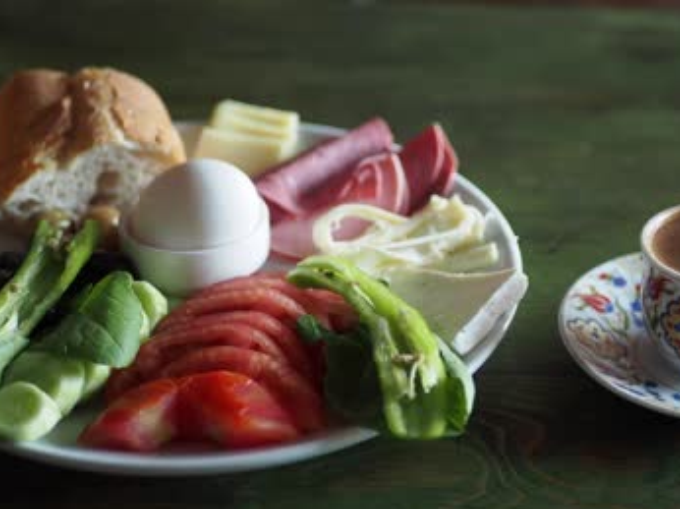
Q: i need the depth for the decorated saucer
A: About 61.6 centimetres.
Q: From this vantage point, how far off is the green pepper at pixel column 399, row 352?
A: About 57.4 centimetres.
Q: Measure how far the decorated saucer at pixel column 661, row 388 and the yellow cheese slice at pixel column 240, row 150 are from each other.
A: About 23.3 centimetres.
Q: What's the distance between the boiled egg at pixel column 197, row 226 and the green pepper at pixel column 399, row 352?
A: About 11.9 centimetres.
